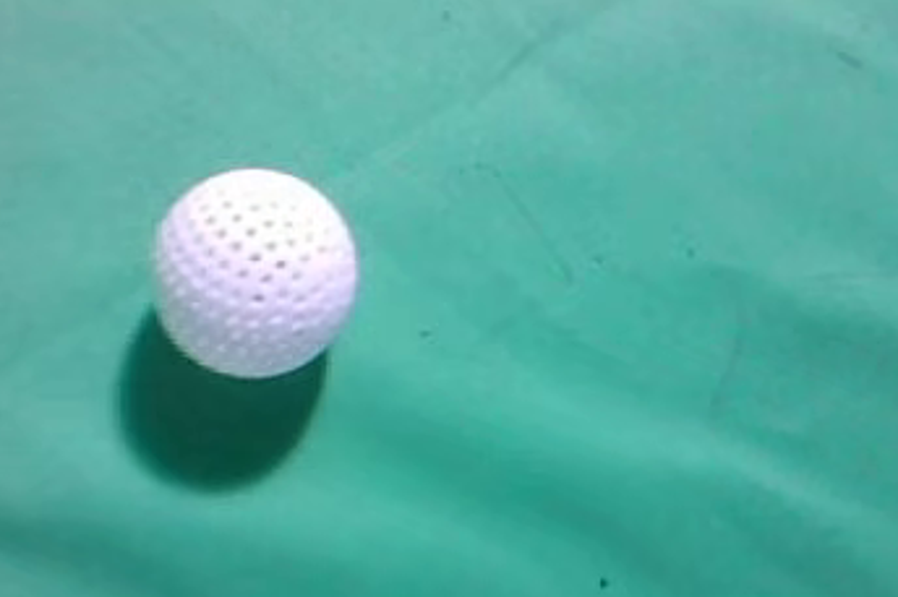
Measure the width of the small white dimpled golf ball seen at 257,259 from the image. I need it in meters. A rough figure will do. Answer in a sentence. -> Width-wise, the small white dimpled golf ball seen at 257,259 comes in at 0.04 meters.
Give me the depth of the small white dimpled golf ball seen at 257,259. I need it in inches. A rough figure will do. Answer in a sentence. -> The estimated depth of the small white dimpled golf ball seen at 257,259 from the camera is 9 inches.
